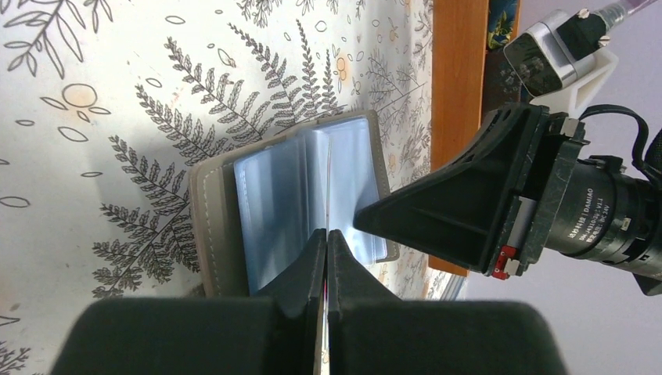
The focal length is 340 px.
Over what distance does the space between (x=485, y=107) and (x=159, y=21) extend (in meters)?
0.308

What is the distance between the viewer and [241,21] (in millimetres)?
135

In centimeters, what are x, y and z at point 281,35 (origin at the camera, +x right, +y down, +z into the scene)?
(-2.3, -7.0, 15.6)

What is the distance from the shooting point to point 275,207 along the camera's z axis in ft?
0.507

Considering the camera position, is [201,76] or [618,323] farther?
[618,323]

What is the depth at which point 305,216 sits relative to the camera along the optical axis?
6.91 inches

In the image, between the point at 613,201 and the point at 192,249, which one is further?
the point at 613,201

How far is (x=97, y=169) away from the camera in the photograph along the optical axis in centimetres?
9.9

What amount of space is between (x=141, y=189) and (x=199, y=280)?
1.79 inches

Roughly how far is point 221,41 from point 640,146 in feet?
0.765

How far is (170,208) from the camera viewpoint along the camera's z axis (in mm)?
121

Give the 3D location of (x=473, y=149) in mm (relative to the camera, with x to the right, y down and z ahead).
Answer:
(94, -25, 221)

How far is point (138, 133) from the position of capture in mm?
107

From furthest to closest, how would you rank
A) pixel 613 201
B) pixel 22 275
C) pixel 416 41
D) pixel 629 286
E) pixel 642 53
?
pixel 629 286
pixel 642 53
pixel 416 41
pixel 613 201
pixel 22 275

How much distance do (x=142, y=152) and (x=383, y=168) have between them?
154 millimetres

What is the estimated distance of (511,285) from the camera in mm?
650

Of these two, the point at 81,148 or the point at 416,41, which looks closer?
the point at 81,148

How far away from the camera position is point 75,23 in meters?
0.090

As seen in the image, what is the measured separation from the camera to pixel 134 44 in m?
0.103

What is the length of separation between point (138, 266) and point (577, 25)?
24.2 centimetres

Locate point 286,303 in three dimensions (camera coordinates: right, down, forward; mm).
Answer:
(-9, 24, 70)

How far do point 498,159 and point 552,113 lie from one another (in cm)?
4.1

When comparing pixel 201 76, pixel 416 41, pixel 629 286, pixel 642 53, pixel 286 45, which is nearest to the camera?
pixel 201 76
